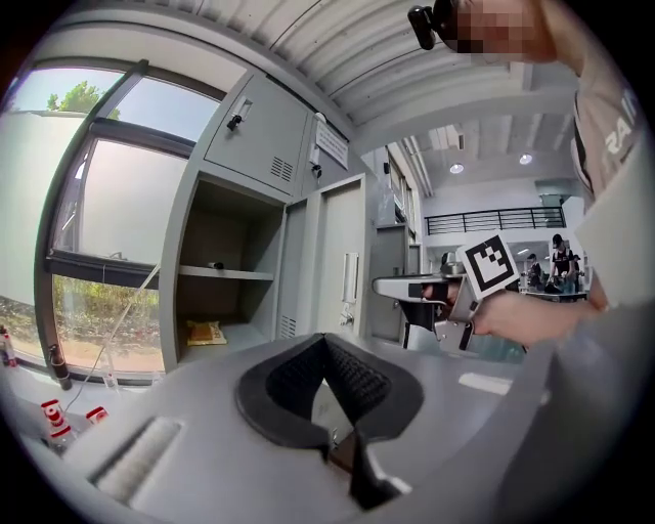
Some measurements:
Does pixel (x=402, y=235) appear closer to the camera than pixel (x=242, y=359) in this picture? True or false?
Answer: False.
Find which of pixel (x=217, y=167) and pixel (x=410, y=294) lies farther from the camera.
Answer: Pixel (x=217, y=167), I'd say.
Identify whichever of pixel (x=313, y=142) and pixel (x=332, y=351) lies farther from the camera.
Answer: Looks like pixel (x=313, y=142).
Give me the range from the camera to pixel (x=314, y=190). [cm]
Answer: Depth: 52.2 cm.
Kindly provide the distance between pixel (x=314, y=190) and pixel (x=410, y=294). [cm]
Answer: Best guess: 47.2 cm.
